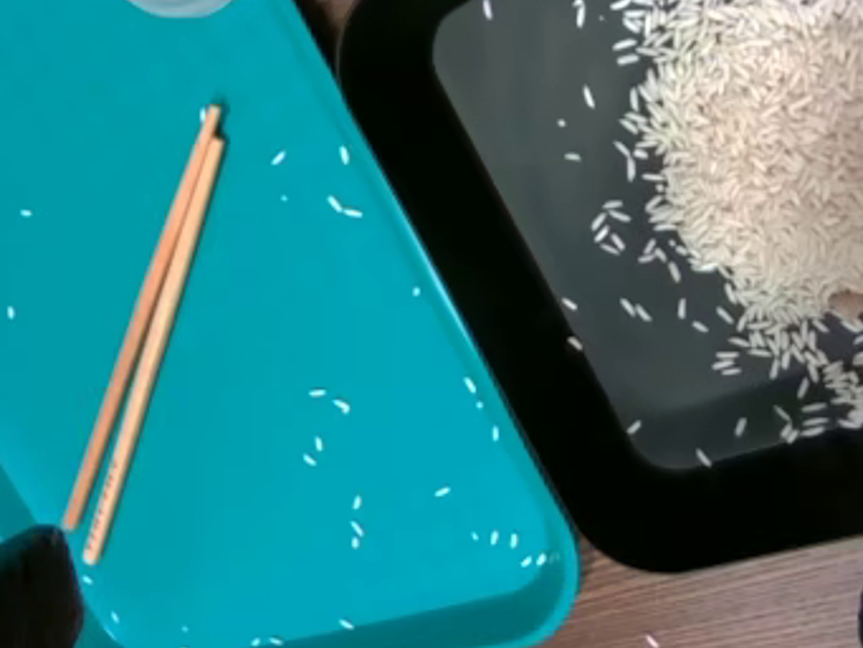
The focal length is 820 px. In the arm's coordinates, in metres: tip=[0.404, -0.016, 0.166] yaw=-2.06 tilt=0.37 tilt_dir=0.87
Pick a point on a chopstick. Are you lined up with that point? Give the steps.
Chopstick: at (211, 115)
Spot straight below the gripper: (672, 209)
Gap right in the picture ≈ -0.162 m
Gap up in the picture ≈ 0.018 m
Picture right, in the arm's axes = (cos(yaw), sin(yaw)) = (cos(-2.06), sin(-2.06)) = (-0.470, -0.883)
Picture up, in the arm's axes = (-sin(yaw), cos(yaw)) = (0.883, -0.470)
Move = gap right · picture right + gap up · picture up = -0.162 · (-0.470, -0.883) + 0.018 · (0.883, -0.470) = (0.092, 0.135) m
New position = tip + move = (0.404, -0.016) + (0.092, 0.135) = (0.496, 0.119) m
Distance to move = √(0.092² + 0.135²) = 0.163 m
Lined up (within 0.02 m)? 0.163 ≥ 0.02, so no
